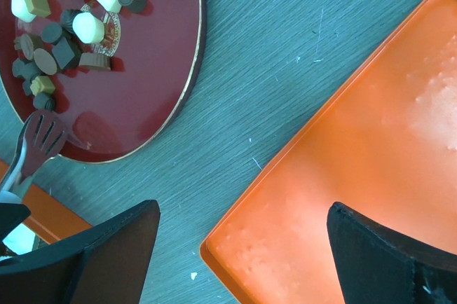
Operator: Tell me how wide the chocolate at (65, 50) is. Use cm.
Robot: 3.1 cm.
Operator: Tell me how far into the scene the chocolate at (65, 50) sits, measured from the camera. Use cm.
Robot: 34.4 cm.
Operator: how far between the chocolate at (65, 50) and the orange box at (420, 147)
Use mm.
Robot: 382 mm.
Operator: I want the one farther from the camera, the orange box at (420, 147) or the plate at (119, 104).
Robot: The plate.
